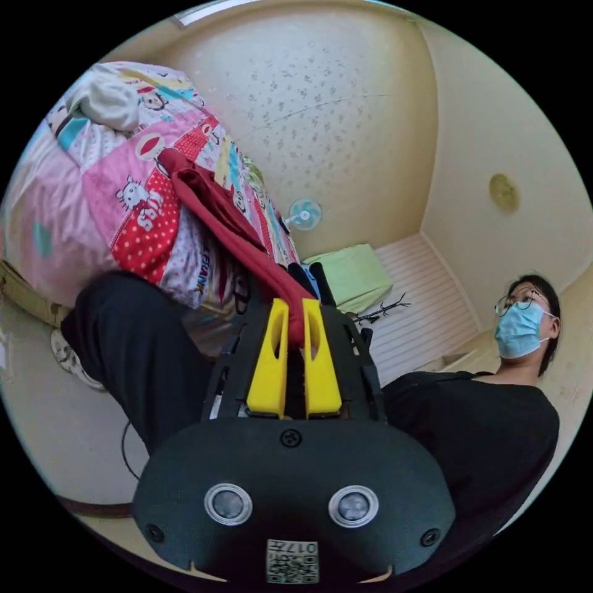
(1) Is the spot at pixel column 447, row 223 further away from the camera than the spot at pixel column 264, row 160? Return JSON.
Solution: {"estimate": true}
(2) What's the distance to the spot at pixel column 358, row 306 from the camera position, in metres? Return JSON.
Solution: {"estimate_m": 2.45}
(3) What's the distance between the spot at pixel column 327, row 211 and the spot at pixel column 402, row 167, in metres? Return JSON.
Solution: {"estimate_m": 1.15}
(4) The spot at pixel column 216, row 308 or the spot at pixel column 402, row 167, which one's closer? Return JSON.
Solution: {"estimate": "spot at pixel column 216, row 308"}
(5) distance the spot at pixel column 216, row 308 and the spot at pixel column 233, row 301
Use metres. Return JSON.
Solution: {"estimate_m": 0.05}
(6) How far is the spot at pixel column 233, row 301 from where the picture was taken, in metres? Return JSON.
Solution: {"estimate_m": 0.43}
(7) please estimate depth for the spot at pixel column 327, row 211
Use metres. Return JSON.
Solution: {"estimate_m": 1.97}
